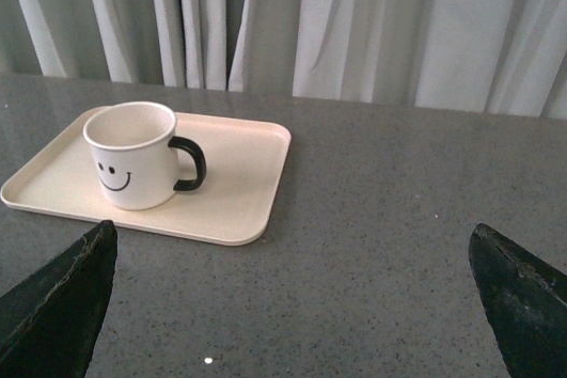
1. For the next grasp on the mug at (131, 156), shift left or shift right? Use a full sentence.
In the photo, the mug at (131, 156) is found to the left of the gripper.
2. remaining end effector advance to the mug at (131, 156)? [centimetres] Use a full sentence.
The mug at (131, 156) lies ahead of the gripper tips, along the gripper axis, by 26.4 cm.
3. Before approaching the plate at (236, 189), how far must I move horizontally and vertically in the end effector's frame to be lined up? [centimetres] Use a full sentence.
To line the gripper up with the plate at (236, 189) in its own frame, it should move 3.4 cm to the left and 22.1 cm down.
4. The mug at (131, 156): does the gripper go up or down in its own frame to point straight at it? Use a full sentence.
For pointing at the mug at (131, 156), the required vertical shift in the gripper's frame is down.
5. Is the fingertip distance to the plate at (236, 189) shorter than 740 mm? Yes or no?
Yes.
